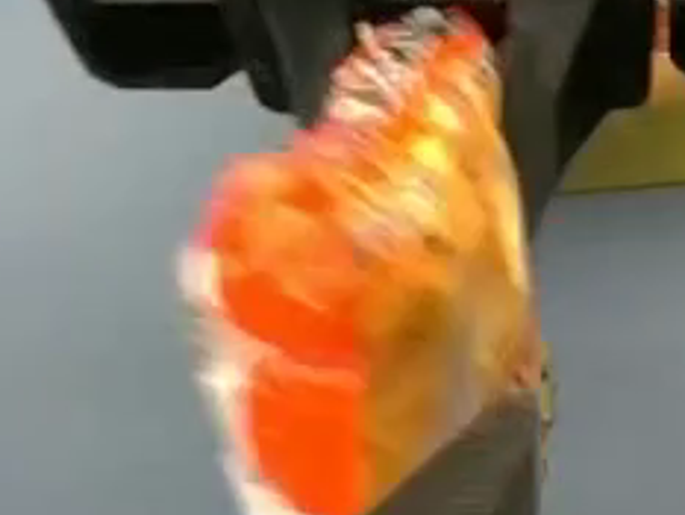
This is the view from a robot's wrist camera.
**Question:** Would you say the spot at x=304, y=166 is behind the spot at x=627, y=154, depth-wise, from the camera's view?
**Answer:** No

**Question:** Depth to the spot at x=321, y=466, please. (in millimeters)
**Answer:** 107 millimeters

**Question:** How far is the spot at x=457, y=125 located from the spot at x=627, y=154 (millimeters)?
**Answer:** 270 millimeters

**Question:** Give the depth of the spot at x=639, y=289 relative to the camera. (in millimeters)
**Answer:** 349 millimeters

**Question:** Need the farther of the spot at x=398, y=225 and the spot at x=457, y=125 from the camera.
**Answer:** The spot at x=457, y=125

**Question:** Where along the depth axis is the spot at x=342, y=295, counting from the camera (millimeters)?
**Answer:** 100 millimeters

